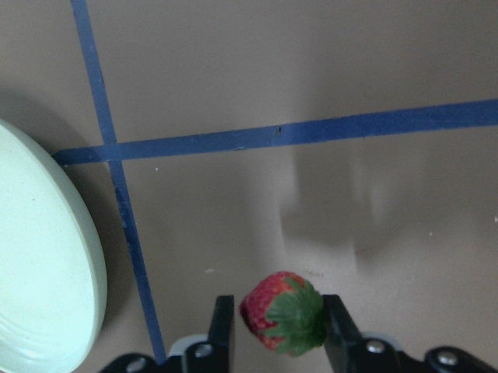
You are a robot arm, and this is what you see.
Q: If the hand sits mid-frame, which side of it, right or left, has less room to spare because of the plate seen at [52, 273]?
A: Left.
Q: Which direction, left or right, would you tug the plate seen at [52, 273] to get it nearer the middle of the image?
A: Right.
